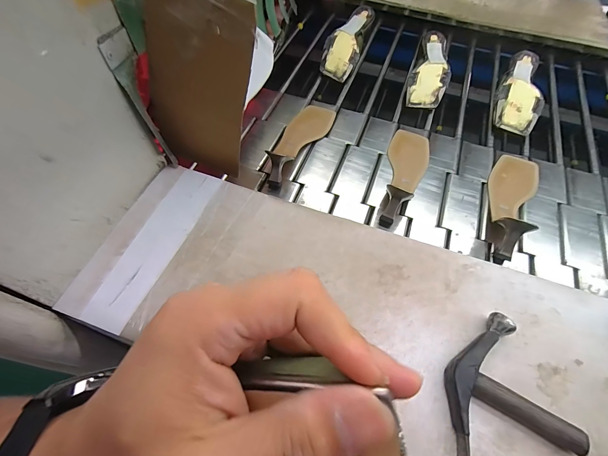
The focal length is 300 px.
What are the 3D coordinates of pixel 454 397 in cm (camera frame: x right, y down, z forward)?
(15.4, 17.3, 31.2)

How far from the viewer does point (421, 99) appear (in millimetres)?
636

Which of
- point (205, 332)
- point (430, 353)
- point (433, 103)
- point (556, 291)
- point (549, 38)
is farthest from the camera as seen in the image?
point (549, 38)

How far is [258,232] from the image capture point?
1.349 feet

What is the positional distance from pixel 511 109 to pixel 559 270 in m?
0.330

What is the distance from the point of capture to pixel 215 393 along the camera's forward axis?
102mm

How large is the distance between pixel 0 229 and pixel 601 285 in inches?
29.38

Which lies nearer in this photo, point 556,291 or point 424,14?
point 556,291

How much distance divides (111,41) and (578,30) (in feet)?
3.315

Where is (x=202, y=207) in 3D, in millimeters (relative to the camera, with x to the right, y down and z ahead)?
(-145, -30, 436)

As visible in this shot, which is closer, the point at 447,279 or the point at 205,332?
the point at 205,332

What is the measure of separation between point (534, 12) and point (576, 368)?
2.968 feet

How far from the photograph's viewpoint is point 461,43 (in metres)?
0.803

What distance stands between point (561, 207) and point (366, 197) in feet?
1.112

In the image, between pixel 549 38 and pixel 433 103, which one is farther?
pixel 549 38

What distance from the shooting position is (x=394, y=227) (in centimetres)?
53.9

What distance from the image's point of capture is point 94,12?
0.984 feet

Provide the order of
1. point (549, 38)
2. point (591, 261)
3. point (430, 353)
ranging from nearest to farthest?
point (430, 353)
point (591, 261)
point (549, 38)

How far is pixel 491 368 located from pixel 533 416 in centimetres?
5.2

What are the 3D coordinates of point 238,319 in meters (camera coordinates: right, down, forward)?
(-0.022, 0.030, 0.101)

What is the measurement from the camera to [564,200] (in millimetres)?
534

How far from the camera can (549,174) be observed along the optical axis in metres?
0.566

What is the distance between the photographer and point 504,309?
1.226ft
